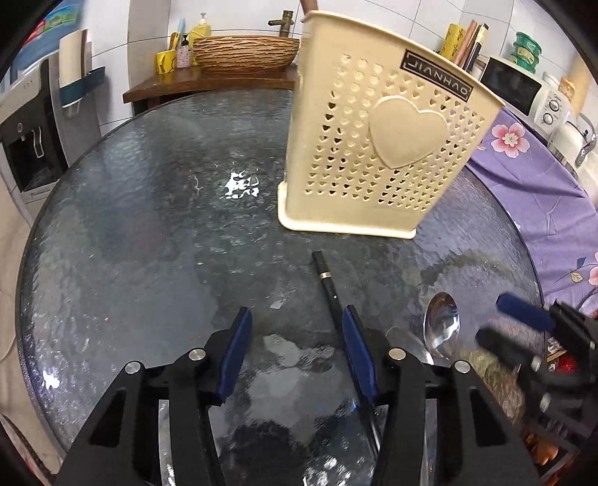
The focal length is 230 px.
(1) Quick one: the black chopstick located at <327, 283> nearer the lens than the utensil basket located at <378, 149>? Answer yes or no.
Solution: No.
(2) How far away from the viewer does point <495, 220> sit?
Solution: 29.2 cm.
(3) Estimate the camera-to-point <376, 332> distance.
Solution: 9.3 cm.
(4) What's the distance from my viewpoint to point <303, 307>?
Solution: 14.8 cm.
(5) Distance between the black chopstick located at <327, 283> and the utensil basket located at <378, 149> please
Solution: 9.5 cm.
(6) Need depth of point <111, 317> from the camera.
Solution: 11.3 cm.
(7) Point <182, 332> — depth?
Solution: 12.2 cm.
